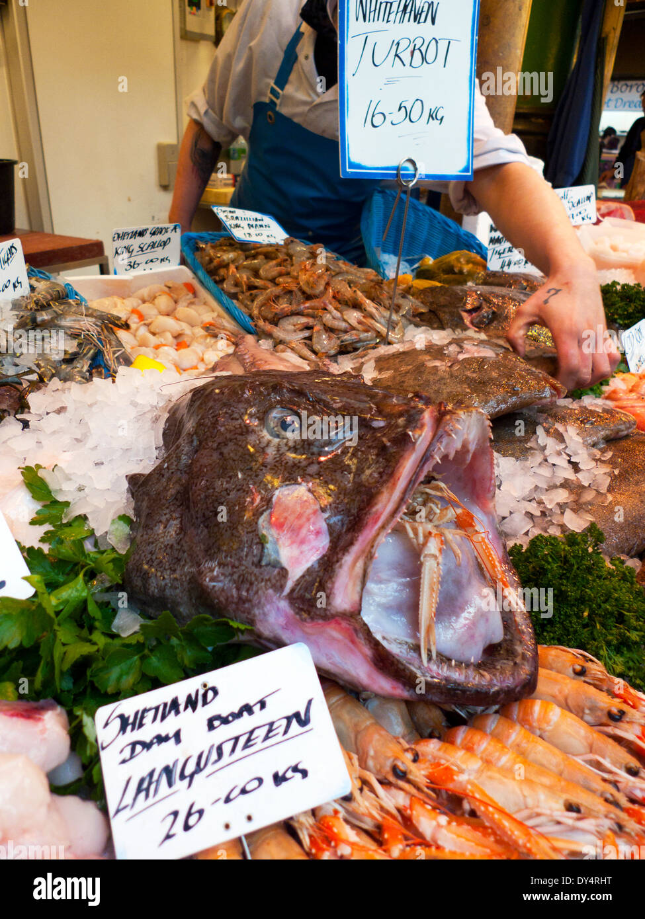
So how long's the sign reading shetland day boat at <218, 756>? About 14.5 cm
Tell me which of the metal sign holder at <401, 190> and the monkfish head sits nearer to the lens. The monkfish head
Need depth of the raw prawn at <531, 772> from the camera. About 47.7 cm
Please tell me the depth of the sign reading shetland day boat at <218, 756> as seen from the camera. About 45.7 cm
